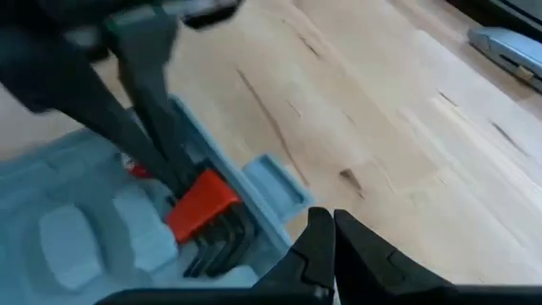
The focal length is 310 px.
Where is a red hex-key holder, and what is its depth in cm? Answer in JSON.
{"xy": [196, 206], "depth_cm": 15.7}
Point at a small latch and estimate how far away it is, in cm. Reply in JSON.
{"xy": [277, 182], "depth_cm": 15.8}
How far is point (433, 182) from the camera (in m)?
0.190
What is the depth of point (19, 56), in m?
0.115
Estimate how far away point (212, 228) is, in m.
0.154
